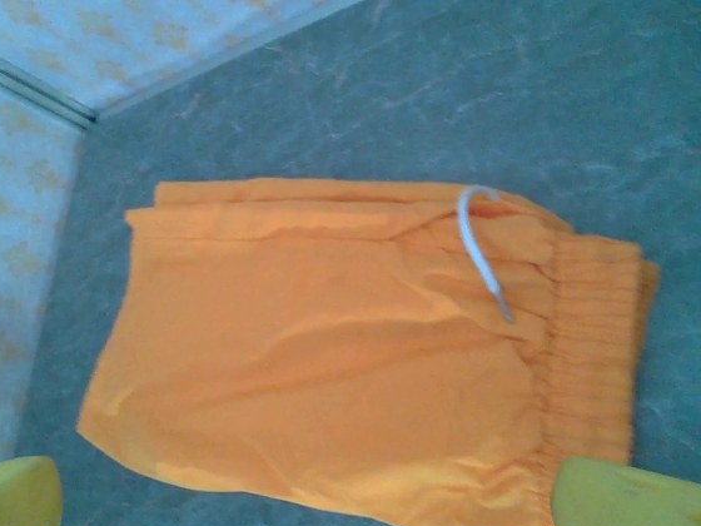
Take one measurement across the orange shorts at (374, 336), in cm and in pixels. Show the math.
Actual span ≈ 23.6 cm
Edges: (339, 511), (405, 183)
Span in pixels = √((405 − 339)² + (511 − 183)²) = 335 px
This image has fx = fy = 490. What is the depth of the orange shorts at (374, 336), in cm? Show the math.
Distance from the camera = focal length × actual span ÷ span in pixels = 490 × 23.6 ÷ 335 = 34.5 cm
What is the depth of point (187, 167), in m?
0.59
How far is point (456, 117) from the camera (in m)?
0.38
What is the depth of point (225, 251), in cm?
47.9
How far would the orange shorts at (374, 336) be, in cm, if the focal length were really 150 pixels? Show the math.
Distance from the camera = focal length × actual span ÷ span in pixels = 150 × 23.6 ÷ 335 = 10.6 cm
